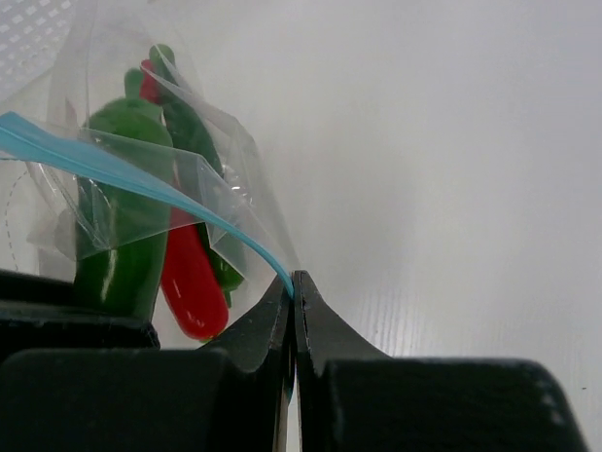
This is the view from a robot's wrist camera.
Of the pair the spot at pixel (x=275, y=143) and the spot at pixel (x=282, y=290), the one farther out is the spot at pixel (x=275, y=143).
